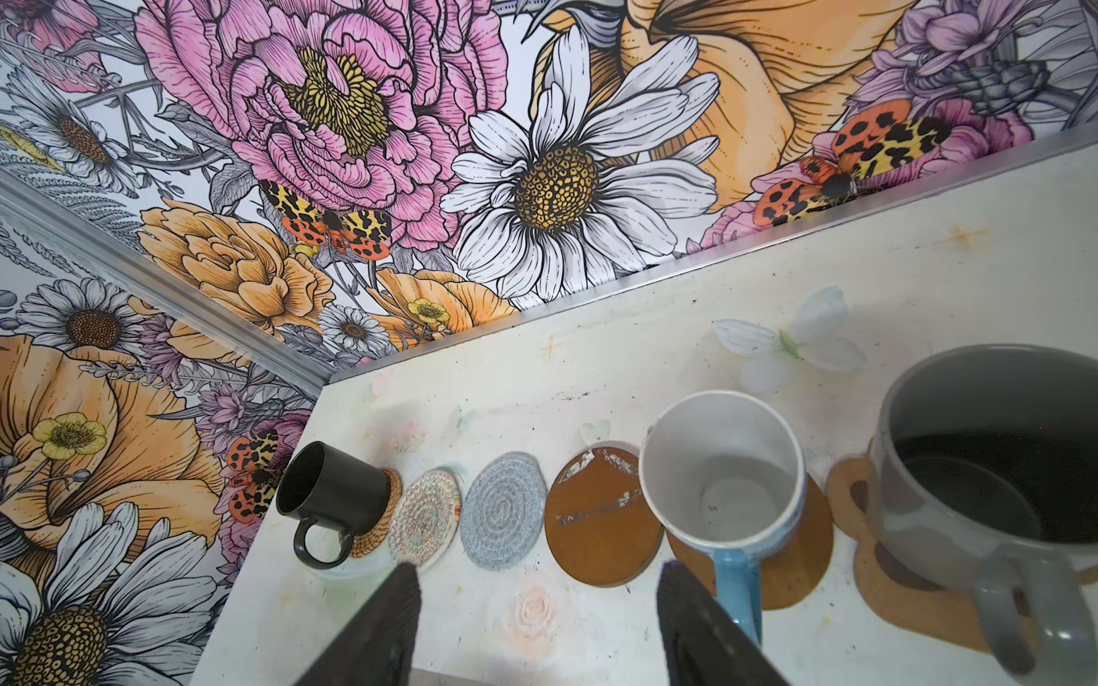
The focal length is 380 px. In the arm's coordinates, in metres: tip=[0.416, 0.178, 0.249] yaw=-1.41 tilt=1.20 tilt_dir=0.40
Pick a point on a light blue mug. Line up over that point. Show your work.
Light blue mug: at (722, 469)
Where the gripper would land: (718, 646)
Gap right in the picture: about 0.036 m
Gap up in the picture: about 0.096 m
Picture right, in the arm's axes = (cos(yaw), sin(yaw)) = (cos(-1.41), sin(-1.41)) = (0.160, -0.987)
Picture up, in the arm's axes = (-sin(yaw), cos(yaw)) = (0.987, 0.160)
Move = gap right * picture right + gap up * picture up = 0.036 * (0.160, -0.987) + 0.096 * (0.987, 0.160) = (0.101, -0.020) m
Goal = tip + move = (0.416, 0.178) + (0.101, -0.020) = (0.517, 0.158) m
Distance to move = sqrt(0.101^2 + (-0.020)^2) = 0.103 m
Lined up already (within 0.02 m)? 0.103 >= 0.02, so no
